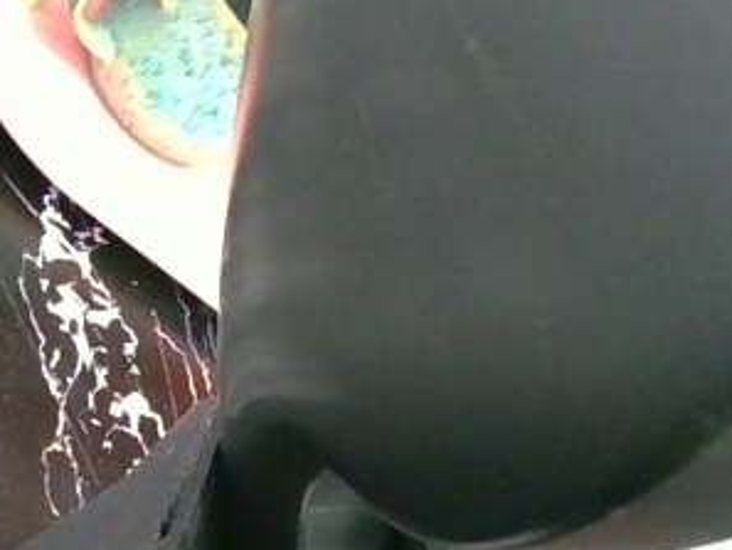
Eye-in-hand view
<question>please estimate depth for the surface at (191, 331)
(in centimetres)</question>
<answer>49.2 centimetres</answer>
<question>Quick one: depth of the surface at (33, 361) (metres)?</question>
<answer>0.390 metres</answer>
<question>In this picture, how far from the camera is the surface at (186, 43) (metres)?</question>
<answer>0.440 metres</answer>
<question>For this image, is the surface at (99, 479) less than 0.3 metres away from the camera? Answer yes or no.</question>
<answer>no</answer>
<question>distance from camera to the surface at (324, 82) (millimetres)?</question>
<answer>84 millimetres</answer>
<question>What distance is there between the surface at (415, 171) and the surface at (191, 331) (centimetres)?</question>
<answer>42.8 centimetres</answer>
